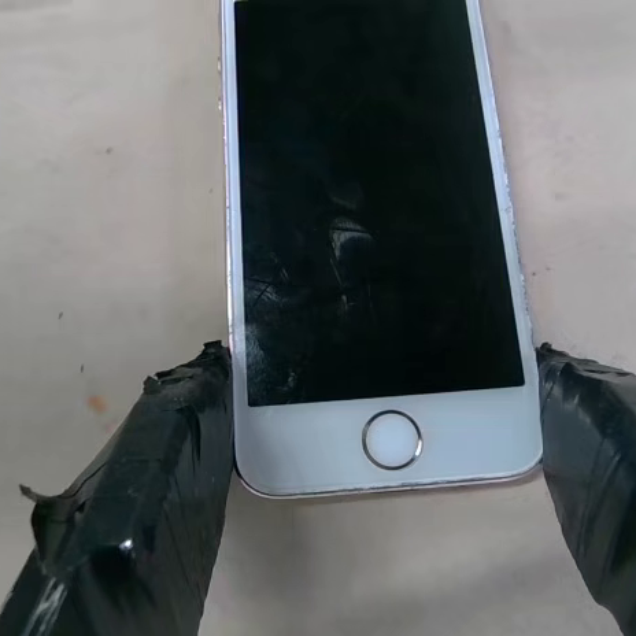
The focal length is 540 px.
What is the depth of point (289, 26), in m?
0.11
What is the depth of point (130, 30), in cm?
12.3
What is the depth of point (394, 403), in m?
0.10
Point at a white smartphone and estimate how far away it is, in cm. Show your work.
Pixel: (385, 369)
Edges: (229, 249), (514, 237)
Span in the image = √((514 − 229)² + (249 − 237)²) = 285 px
Real span ≈ 5.4 cm
Depth = focal length × real span / span in the image = 540 × 5.4 / 285 = 10.2 cm
